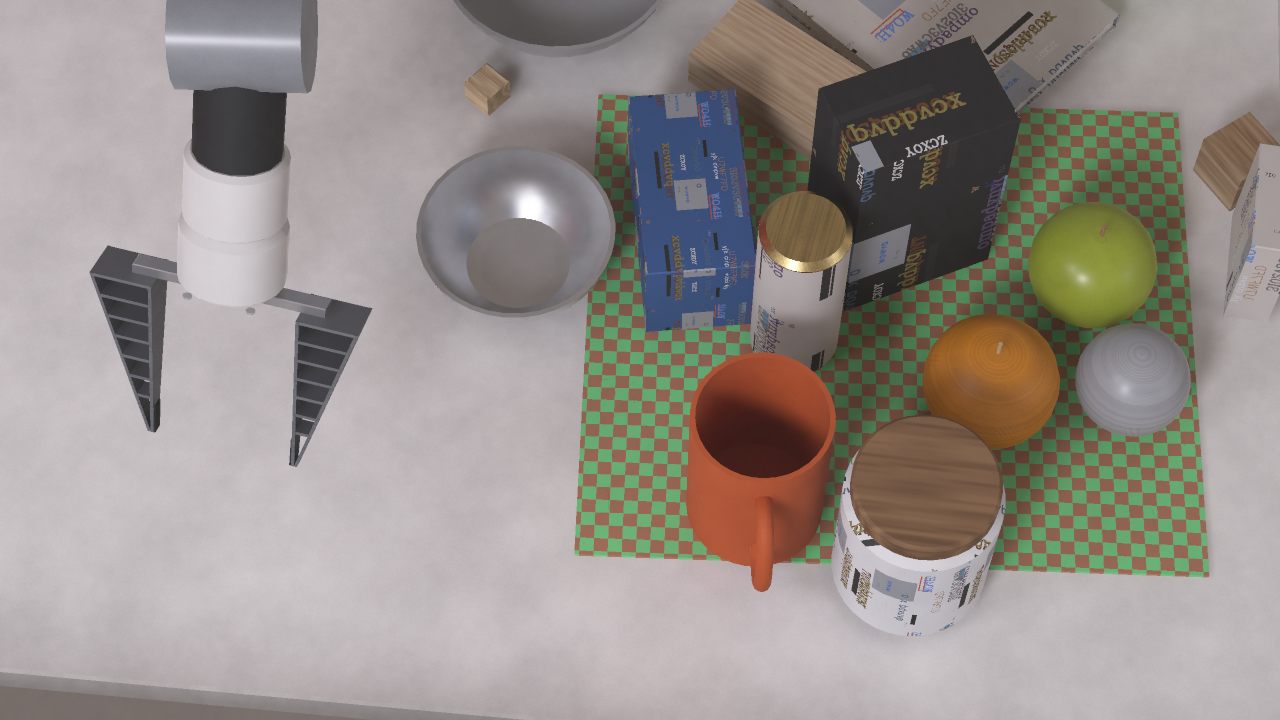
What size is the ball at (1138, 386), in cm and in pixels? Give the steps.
Actual size ~ 6.5 cm
Opposite edges: (1092, 340), (1172, 420)
Size in the image = sqrt((1172 - 1092)**2 + (420 - 340)**2) = 113 px
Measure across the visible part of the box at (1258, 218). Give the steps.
Actual size ~ 10.9 cm
Opposite edges: (1250, 319), (1265, 144)
Size in the image = sqrt((1265 - 1250)**2 + (319 - 144)**2) = 176 px
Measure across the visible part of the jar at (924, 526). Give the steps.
Actual size ~ 8.6 cm
Opposite edges: (839, 509), (996, 541)
Size in the image = sqrt((996 - 839)**2 + (541 - 509)**2) = 160 px
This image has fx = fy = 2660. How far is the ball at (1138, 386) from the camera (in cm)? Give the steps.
Distance = focal length * actual size / size in the image = 2660 * 6.5 / 113 = 153.0 cm
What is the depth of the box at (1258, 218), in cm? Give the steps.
Distance = focal length * actual size / size in the image = 2660 * 10.9 / 176 = 164.7 cm
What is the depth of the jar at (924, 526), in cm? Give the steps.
Distance = focal length * actual size / size in the image = 2660 * 8.6 / 160 = 143.0 cm
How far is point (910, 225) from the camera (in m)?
1.557
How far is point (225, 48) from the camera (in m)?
1.265
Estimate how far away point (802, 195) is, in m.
1.503
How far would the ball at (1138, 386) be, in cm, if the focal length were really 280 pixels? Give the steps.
Distance = focal length * actual size / size in the image = 280 * 6.5 / 113 = 16.1 cm
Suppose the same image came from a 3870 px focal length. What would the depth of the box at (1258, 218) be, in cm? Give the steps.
Distance = focal length * actual size / size in the image = 3870 * 10.9 / 176 = 239.7 cm
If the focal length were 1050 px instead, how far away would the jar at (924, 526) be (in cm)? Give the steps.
Distance = focal length * actual size / size in the image = 1050 * 8.6 / 160 = 56.4 cm
